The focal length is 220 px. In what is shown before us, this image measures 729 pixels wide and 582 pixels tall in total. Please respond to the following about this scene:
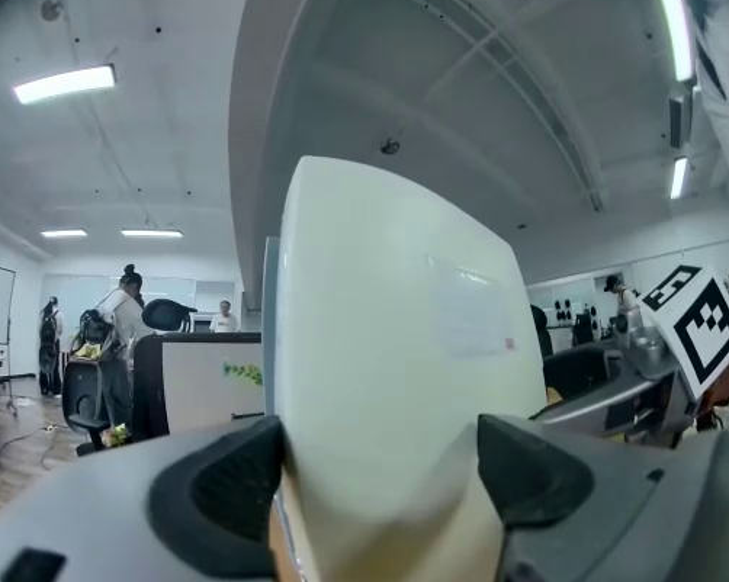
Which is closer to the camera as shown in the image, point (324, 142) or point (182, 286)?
point (324, 142)

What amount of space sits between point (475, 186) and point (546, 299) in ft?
13.650

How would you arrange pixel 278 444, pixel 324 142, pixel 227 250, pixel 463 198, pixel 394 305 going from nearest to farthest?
1. pixel 278 444
2. pixel 394 305
3. pixel 324 142
4. pixel 463 198
5. pixel 227 250

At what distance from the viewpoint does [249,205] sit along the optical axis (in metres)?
1.824

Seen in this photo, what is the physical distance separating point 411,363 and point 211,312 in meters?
5.132

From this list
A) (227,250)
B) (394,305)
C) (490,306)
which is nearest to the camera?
(394,305)

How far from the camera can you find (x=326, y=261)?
90 mm

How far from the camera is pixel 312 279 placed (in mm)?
85

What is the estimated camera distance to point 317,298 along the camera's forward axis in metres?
0.083

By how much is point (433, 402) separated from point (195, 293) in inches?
207.90

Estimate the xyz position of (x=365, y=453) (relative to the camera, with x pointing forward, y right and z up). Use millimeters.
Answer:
(67, -1, -59)

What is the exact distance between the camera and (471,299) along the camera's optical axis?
0.113 m

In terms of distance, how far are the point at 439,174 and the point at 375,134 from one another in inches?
48.77

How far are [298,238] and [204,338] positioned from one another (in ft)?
1.855

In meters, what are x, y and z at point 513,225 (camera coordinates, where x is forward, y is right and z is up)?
(4.231, 3.295, 1.541)

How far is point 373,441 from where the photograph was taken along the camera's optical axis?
0.230 ft

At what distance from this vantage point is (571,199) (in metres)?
3.142

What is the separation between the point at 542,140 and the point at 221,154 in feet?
15.149

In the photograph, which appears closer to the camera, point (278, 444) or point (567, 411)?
point (278, 444)

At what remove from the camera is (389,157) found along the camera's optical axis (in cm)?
289.1

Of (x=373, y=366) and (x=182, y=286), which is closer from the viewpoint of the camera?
(x=373, y=366)

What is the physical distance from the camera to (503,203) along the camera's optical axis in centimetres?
365.1

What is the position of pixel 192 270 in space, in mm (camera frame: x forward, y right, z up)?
(4098, -3673, 498)
